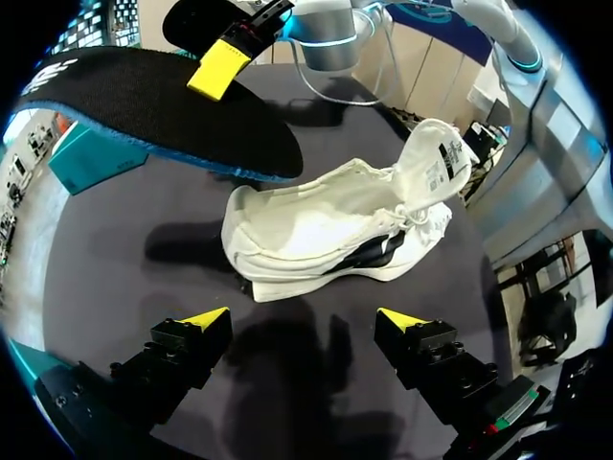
- how far is it the shoe seen at <335, 225> to pixel <446, 104>
I need it in millimetres. Digits only.
= 2901
- does the shoe seen at <335, 225> sit further than 100 millimeters away from the lens
= yes
- Please estimate how far pixel <295, 119> lies from pixel <215, 371>. I need it in millimetres. Digits only.
= 470
